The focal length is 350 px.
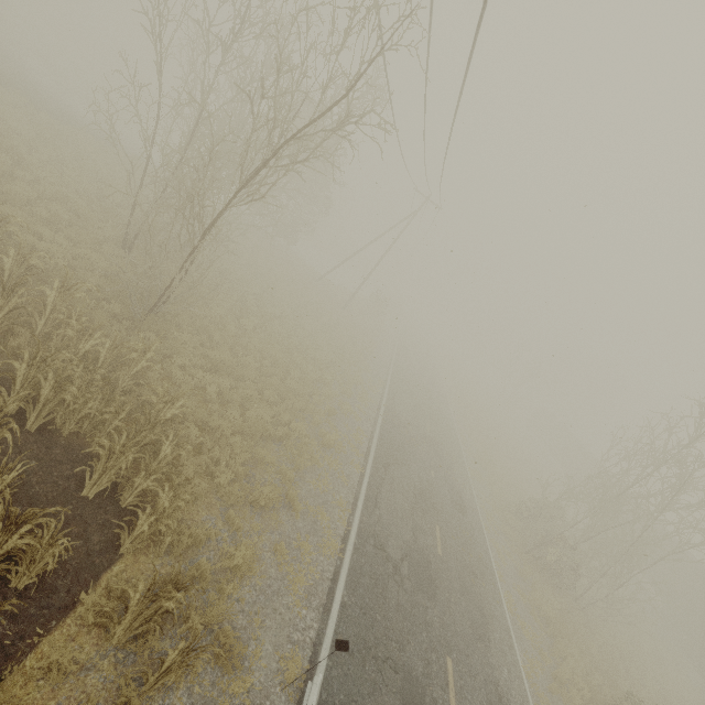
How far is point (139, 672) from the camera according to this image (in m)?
5.25

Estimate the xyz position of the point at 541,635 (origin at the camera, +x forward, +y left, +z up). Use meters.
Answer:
(13.62, -7.30, -10.92)

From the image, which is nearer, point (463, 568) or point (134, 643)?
point (134, 643)

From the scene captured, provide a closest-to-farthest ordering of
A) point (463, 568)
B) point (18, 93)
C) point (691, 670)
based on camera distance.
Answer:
point (463, 568) < point (18, 93) < point (691, 670)

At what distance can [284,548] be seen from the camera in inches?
328

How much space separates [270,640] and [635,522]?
1858cm

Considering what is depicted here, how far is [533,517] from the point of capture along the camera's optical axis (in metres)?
20.7

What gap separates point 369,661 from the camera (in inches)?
304

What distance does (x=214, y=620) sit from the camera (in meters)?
6.14

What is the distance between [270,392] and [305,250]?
114 ft

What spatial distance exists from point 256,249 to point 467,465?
21.8 m

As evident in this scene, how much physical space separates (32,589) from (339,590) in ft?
19.9

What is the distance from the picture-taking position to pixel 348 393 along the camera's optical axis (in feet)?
59.9

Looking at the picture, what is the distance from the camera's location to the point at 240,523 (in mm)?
8047

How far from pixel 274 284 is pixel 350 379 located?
8.65 meters

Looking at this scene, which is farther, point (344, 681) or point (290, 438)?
point (290, 438)

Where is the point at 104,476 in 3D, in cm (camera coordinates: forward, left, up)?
(656, 462, -231)

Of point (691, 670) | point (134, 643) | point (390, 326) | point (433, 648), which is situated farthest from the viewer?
point (390, 326)

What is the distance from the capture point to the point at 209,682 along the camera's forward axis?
5.73 metres

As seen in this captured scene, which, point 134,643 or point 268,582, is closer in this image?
point 134,643

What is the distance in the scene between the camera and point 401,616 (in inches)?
366
